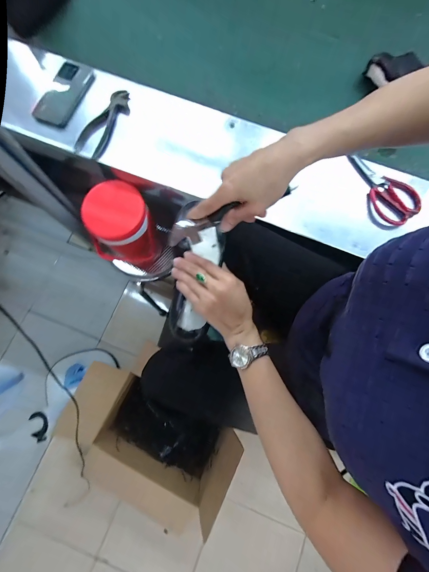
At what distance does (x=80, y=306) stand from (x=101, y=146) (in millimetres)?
950

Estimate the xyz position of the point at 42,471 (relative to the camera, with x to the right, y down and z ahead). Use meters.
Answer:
(-0.751, 0.810, 1.065)

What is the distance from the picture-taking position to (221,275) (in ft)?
1.115

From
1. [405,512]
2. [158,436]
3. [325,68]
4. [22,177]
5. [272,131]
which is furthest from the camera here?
[158,436]

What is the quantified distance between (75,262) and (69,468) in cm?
99.5

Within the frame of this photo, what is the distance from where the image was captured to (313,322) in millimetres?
429

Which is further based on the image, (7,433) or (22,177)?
(7,433)

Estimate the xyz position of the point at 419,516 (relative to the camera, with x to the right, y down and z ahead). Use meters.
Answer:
(0.119, 0.133, 0.141)

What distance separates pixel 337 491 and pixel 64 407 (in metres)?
0.991

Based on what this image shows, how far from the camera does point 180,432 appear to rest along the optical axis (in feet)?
3.445

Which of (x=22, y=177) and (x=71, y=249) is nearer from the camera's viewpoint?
(x=22, y=177)

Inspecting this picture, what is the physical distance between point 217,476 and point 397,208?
3.481 feet

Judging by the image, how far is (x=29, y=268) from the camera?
129.7 cm

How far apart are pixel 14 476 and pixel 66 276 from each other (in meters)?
0.918

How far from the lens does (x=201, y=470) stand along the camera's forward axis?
3.501ft

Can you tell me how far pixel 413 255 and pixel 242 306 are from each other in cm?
20.4

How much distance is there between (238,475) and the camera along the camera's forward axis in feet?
3.862

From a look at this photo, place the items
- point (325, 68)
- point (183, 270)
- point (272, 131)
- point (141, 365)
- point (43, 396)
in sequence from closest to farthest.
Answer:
point (183, 270) < point (272, 131) < point (325, 68) < point (43, 396) < point (141, 365)

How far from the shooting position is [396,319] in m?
0.177

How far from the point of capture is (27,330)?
46.10 inches

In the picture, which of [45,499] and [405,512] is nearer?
[405,512]

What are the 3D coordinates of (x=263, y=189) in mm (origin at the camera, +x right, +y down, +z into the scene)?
(55, -109, 275)

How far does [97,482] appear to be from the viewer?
90.5 centimetres
